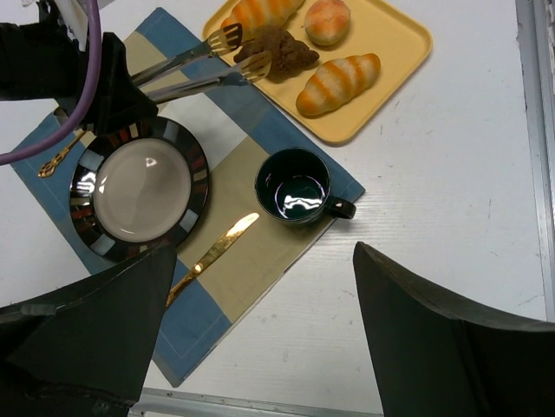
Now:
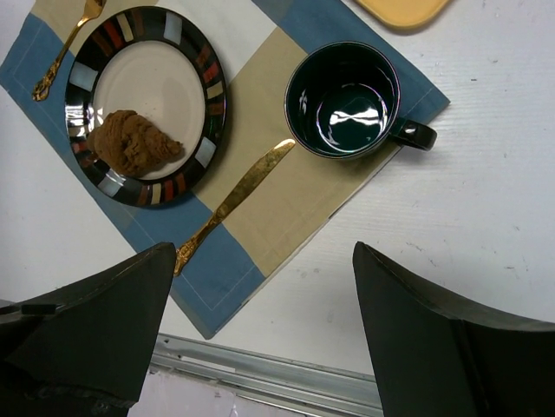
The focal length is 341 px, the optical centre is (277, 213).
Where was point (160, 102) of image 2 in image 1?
[154, 182]
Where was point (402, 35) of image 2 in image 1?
[332, 146]
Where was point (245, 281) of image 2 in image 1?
[214, 328]
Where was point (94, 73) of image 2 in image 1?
[101, 158]
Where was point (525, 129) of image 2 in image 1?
[414, 209]
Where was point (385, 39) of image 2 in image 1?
[321, 148]
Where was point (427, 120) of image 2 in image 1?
[351, 200]
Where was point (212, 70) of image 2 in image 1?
[199, 161]
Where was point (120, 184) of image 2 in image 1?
[111, 245]
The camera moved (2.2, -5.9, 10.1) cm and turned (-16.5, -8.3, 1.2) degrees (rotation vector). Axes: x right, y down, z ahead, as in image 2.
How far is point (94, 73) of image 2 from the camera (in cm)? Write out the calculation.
Same point in image 1: (101, 158)
Lens distortion: small
Without the rotation = (101, 158) rotated by (16.5, 8.3, -1.2) degrees = (145, 60)
Disparity in x = 145 − 94 = 51 px
Pixels from centre = 145 − 277 = -132 px
Depth = (focal length × move right − pixels from centre × move ahead) / disparity = (341 × 2.2 − (-132) × 10.1) / 51 = (750.2 − (-1333.2)) / 51 = 2083.4 / 51 = 40.9 cm
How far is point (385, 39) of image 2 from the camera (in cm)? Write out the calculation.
Same point in image 1: (321, 148)
Lens distortion: small
Without the rotation = (321, 148) rotated by (16.5, 8.3, -1.2) degrees = (378, 31)
Disparity in y = 31 − 39 = -8 px, too small to triangulate
Depth ≈ 32.3 cm
